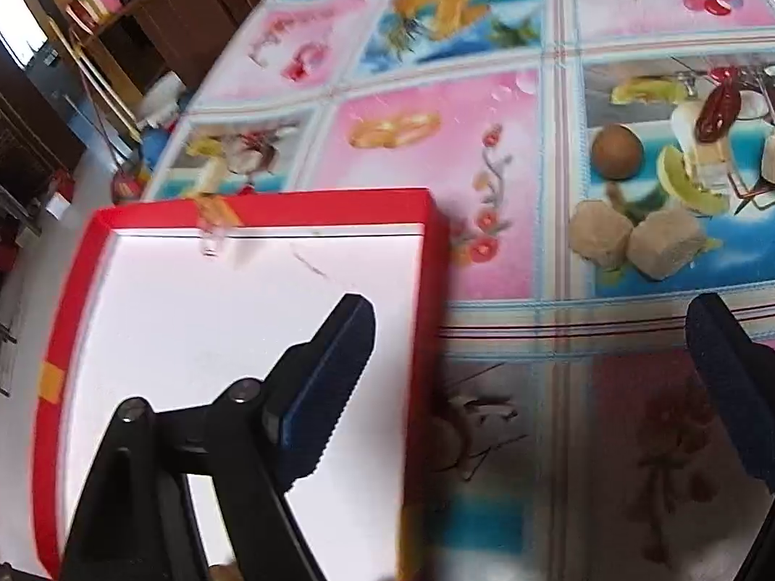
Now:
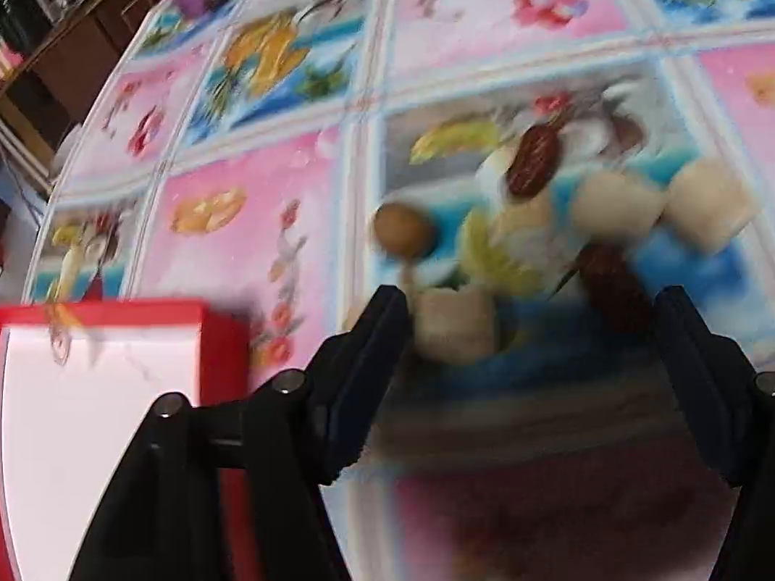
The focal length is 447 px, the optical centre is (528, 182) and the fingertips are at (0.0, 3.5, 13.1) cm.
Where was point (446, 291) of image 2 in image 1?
[657, 202]
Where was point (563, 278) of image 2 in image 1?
[742, 203]
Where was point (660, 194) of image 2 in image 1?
out of view
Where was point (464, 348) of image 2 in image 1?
[683, 250]
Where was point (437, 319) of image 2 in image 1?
[661, 227]
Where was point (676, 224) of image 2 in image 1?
out of view
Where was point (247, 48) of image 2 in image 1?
out of view
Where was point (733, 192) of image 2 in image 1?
out of view
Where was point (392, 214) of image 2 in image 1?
[614, 142]
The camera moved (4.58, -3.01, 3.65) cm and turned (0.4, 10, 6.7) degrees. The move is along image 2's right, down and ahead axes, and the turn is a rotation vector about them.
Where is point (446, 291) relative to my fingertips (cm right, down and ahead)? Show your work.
Match in image 1: (657, 202)
Lens distortion: small
With the camera's turn undone = (657, 202) rotated by (-0.4, -10, -6.7) degrees = (578, 194)
Parallax in x = 578 - 446 = 132 px
Pixels from centre = 578 - 528 = 50 px
Depth = (focal length · move right - pixels from centre · move ahead) / parallax = (447 · 4.58 - 50 · 3.65) / 132 = (2047.26 - 182.5) / 132 = 1864.76 / 132 = 14.1 cm
Right of the camera ≈ -2.7 cm
Down from the camera ≈ 3.6 cm
Offset = (right, down, depth) - fingertips = (-2.7, 3.6, 14.1) - (0.0, 3.5, 13.1) = (-2.7, 0.1, 1.0) cm
Between the fingers? maybe
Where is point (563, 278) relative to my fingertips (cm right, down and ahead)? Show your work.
Match in image 1: (742, 203)
Lens distortion: large, but it mostly cancels out here
With the camera's turn undone = (742, 203) rotated by (-0.4, -10, -6.7) degrees = (654, 186)
Parallax in y = 186 - 278 = -92 px
Pixels from centre = 186 - 182 = 4 px
Depth = (focal length · move down - pixels from centre · move ahead) / parallax = (447 · (-3.01) - 4 · 3.65) / (-92) = (-1345.47 - 14.6) / (-92) = -1360.07 / (-92) = 14.8 cm
Right of the camera = (x - centre x) · depth / focal length = (563 - 528) · 14.8 / 447 = 1.2 cm
Down from the camera = (y - centre y) · depth / focal length = (278 - 182) · 14.8 / 447 = 3.2 cm
Offset = (right, down, depth) - fingertips = (1.2, 3.2, 14.8) - (0.0, 3.5, 13.1) = (1.2, -0.3, 1.7) cm
Between the fingers? no
